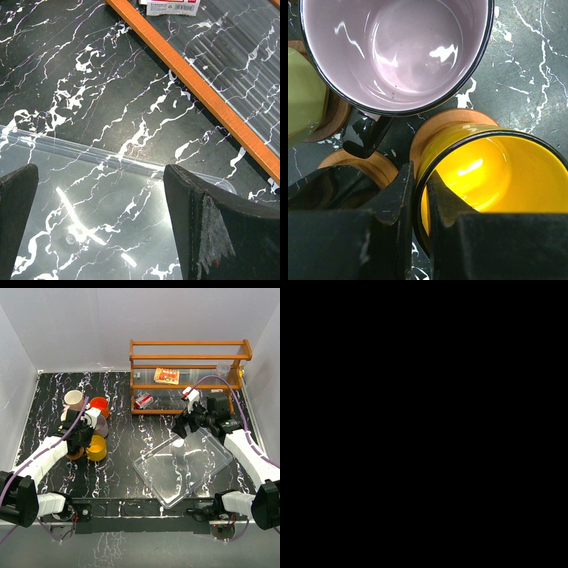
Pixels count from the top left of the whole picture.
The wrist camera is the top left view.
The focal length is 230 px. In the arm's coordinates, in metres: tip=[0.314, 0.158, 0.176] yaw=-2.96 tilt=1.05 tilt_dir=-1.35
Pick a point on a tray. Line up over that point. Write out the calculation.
Tray: at (101, 192)
Where the gripper would land: (112, 174)
Offset right in the image ≈ -0.016 m
Offset up in the image ≈ -0.023 m
Image right, in the arm's axes = (cos(yaw), sin(yaw)) = (cos(-2.96), sin(-2.96)) = (-0.984, -0.181)
Image up, in the arm's axes = (-sin(yaw), cos(yaw)) = (0.181, -0.984)
Move = offset right × image right + offset up × image up = -0.016 × (-0.984, -0.181) + (-0.023) × (0.181, -0.984) = (0.012, 0.026) m
New position = tip + move = (0.314, 0.158) + (0.012, 0.026) = (0.326, 0.184) m
Length of the move = √(0.012² + 0.026²) = 0.029 m
Already lined up (within 0.02 m)? 0.029 ≥ 0.02, so no
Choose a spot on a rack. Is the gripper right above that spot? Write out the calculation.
Rack: at (206, 98)
Where the gripper would land: (112, 174)
Offset right in the image ≈ 0.119 m
Offset up in the image ≈ 0.094 m
Image right, in the arm's axes = (cos(yaw), sin(yaw)) = (cos(-2.96), sin(-2.96)) = (-0.984, -0.181)
Image up, in the arm's axes = (-sin(yaw), cos(yaw)) = (0.181, -0.984)
Move = offset right × image right + offset up × image up = 0.119 × (-0.984, -0.181) + 0.094 × (0.181, -0.984) = (-0.100, -0.114) m
New position = tip + move = (0.314, 0.158) + (-0.100, -0.114) = (0.214, 0.044) m
Length of the move = √((-0.100)² + (-0.114)²) = 0.152 m
Lined up (within 0.02 m)? 0.152 ≥ 0.02, so no
